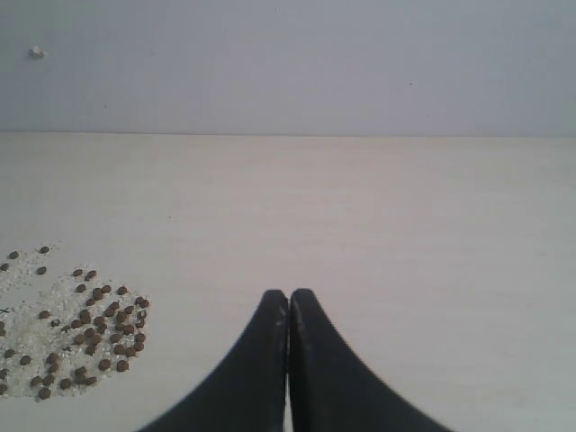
the point at (313, 277) depth value (millimetres)	410
which farther the point at (126, 22) vs the point at (440, 253)	point at (126, 22)
camera proximity the point at (171, 155) vs the point at (567, 182)	point at (567, 182)
the point at (253, 291) z distance from camera (millimetres)	398
the point at (259, 123) distance to camera (millimetres)	671
